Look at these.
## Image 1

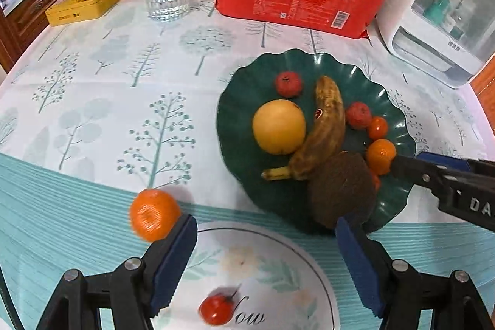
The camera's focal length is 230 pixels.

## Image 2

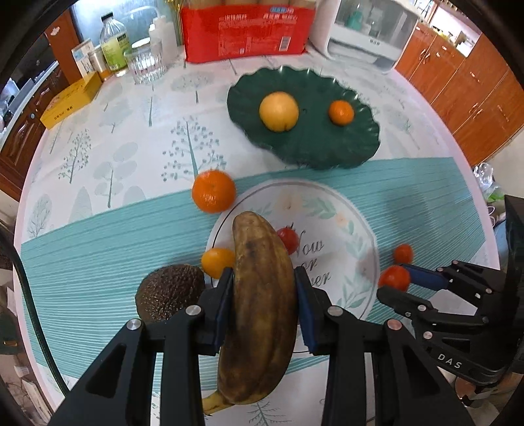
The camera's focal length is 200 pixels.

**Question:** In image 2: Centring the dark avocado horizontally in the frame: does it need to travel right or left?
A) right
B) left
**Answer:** A) right

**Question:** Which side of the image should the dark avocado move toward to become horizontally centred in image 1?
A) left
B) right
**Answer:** A) left

